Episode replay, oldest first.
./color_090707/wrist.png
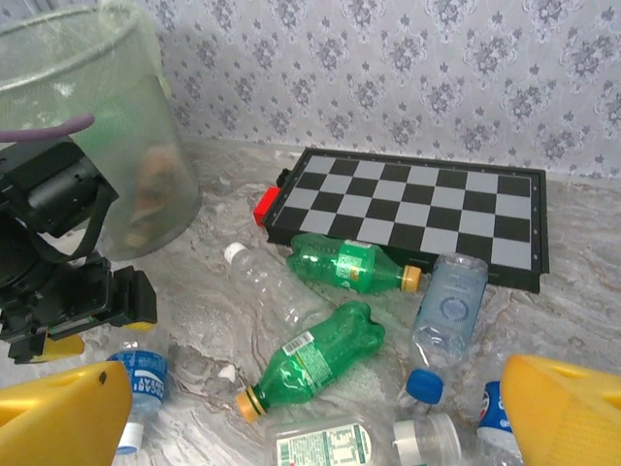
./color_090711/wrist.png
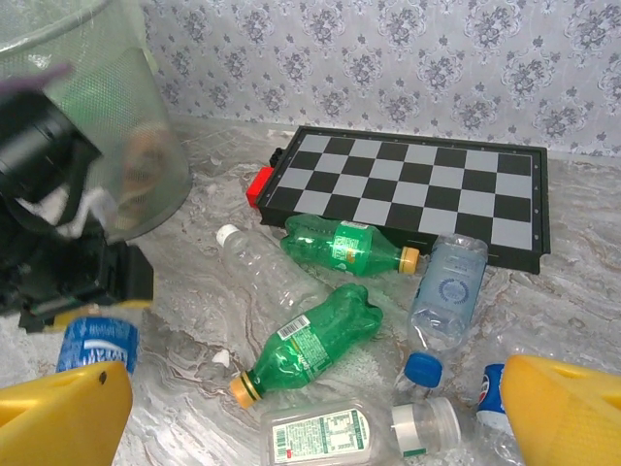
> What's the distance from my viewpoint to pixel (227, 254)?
Along the camera's viewing axis, pixel (227, 254) is 45.5 centimeters out.
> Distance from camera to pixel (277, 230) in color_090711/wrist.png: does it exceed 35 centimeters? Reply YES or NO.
YES.
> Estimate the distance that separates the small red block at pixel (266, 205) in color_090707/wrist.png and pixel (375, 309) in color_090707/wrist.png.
Measured in 3D, the distance from the small red block at pixel (266, 205) in color_090707/wrist.png to pixel (375, 309) in color_090707/wrist.png is 22.6 centimeters.
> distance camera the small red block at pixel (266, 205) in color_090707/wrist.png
The distance between the lens and the small red block at pixel (266, 205) in color_090707/wrist.png is 56.7 centimeters.
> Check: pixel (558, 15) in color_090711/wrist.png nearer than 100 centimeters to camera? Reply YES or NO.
YES.
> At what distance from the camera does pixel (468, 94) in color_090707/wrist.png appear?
Pixel (468, 94) in color_090707/wrist.png sits 55.5 centimeters from the camera.
